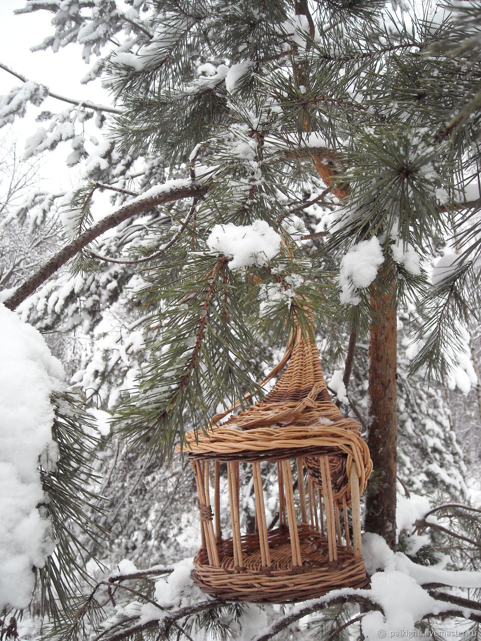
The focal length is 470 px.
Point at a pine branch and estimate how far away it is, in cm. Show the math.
Position in the image: (98, 232)
Opposite edges: (4, 303), (196, 184)
Apparent size = √((196 − 4)² + (303 − 184)²) = 226 px
Actual size ≈ 33.4 cm
Depth = focal length × actual size ÷ apparent size = 470 × 33.4 ÷ 226 = 69.5 cm
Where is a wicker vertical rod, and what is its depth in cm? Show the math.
Position in the image: (291, 513)
Opposite edges: (284, 460), (297, 566)
Apparent size = √((297 − 284)² + (566 − 460)²) = 107 px
Actual size ≈ 15.5 cm
Depth = focal length × actual size ÷ apparent size = 470 × 15.5 ÷ 107 = 68.1 cm
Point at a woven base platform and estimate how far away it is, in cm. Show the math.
Position in the image: (280, 569)
Opposite edges: (192, 574), (364, 565)
Apparent size = √((364 − 192)² + (574 − 565)²) = 172 px
Actual size ≈ 24.6 cm
Depth = focal length × actual size ÷ apparent size = 470 × 24.6 ÷ 172 = 67.2 cm
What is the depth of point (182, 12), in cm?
95.4
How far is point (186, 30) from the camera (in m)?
0.970
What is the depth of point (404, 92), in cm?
56.9
